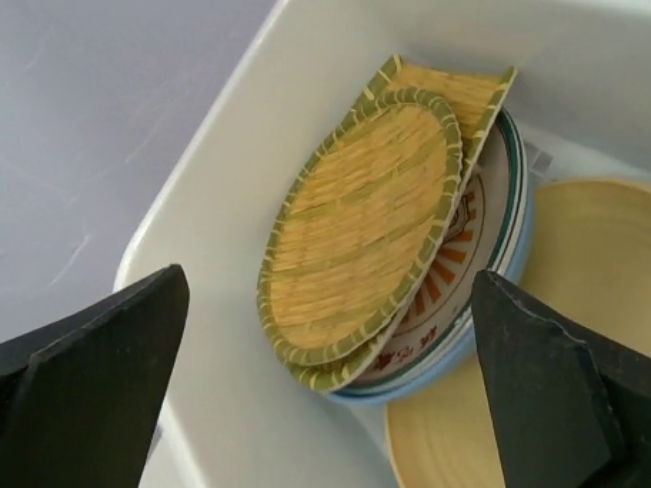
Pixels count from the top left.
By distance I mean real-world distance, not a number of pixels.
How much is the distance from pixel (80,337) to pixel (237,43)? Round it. 49 centimetres
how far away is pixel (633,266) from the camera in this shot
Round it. 27 centimetres
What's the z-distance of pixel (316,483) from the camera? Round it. 29 centimetres
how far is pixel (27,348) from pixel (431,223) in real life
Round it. 21 centimetres
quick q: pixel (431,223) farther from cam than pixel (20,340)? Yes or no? Yes
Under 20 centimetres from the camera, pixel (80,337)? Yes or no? Yes
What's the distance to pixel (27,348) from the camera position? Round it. 9 centimetres
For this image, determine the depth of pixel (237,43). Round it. 53 centimetres
